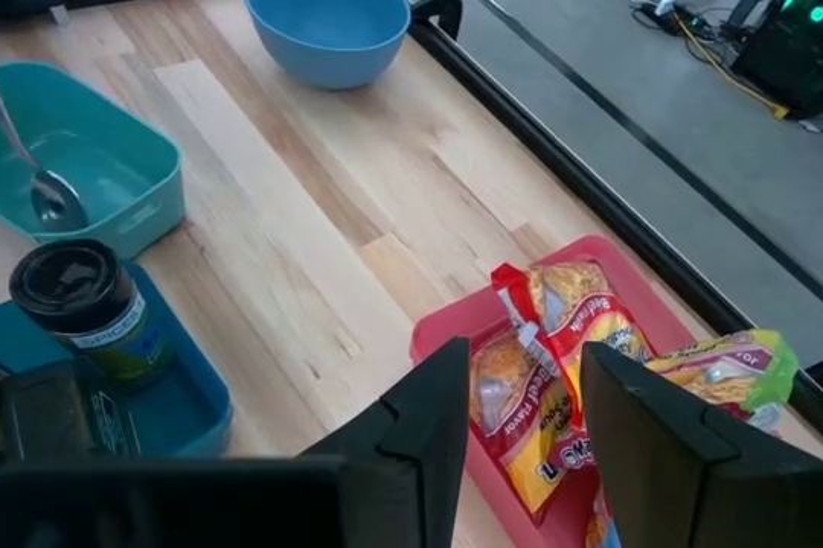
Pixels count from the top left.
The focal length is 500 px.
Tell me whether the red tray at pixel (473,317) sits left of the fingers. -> Yes.
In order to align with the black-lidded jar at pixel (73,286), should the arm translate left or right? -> Left.
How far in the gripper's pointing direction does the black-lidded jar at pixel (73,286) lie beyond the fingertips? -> 124 mm.
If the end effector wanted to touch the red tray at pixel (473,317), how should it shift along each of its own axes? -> Left 17 mm, then down 92 mm, then forward 214 mm.
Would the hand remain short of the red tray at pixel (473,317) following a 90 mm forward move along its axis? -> Yes.
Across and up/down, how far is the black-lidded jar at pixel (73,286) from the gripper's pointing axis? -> Left 208 mm, then down 33 mm.
